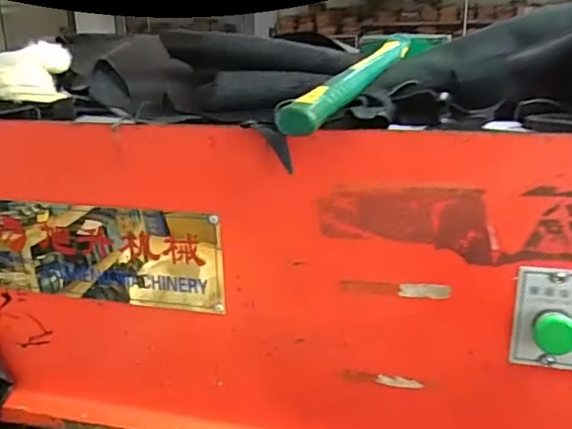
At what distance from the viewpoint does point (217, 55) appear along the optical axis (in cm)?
61.1

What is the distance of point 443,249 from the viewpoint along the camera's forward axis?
452mm

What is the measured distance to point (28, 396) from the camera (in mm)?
613

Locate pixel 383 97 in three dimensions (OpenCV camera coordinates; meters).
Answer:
(0.086, -0.103, 0.470)

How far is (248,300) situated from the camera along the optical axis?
0.520 metres

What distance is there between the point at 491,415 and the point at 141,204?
1.266 ft

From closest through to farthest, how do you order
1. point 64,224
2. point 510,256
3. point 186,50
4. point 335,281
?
point 510,256 → point 335,281 → point 64,224 → point 186,50

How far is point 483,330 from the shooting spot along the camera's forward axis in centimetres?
46.3

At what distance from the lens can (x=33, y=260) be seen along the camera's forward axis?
1.891 ft

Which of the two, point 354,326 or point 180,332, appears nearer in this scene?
point 354,326

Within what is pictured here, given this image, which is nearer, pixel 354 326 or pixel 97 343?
pixel 354 326

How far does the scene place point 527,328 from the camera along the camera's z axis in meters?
0.451

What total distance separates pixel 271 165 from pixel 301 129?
84 mm

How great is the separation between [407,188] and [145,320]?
30.8 cm

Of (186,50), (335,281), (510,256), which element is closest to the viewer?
(510,256)

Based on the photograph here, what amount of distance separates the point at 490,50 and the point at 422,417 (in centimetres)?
34.8

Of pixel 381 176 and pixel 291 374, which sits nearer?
pixel 381 176

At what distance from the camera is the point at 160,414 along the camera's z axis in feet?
1.909

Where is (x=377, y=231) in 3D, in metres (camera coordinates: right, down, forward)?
(0.079, 0.015, 0.465)

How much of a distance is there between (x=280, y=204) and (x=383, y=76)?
170 millimetres

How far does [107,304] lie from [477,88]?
429mm

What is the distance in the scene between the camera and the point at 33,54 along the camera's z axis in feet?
1.863

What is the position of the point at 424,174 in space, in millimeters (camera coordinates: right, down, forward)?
(114, -33, 439)
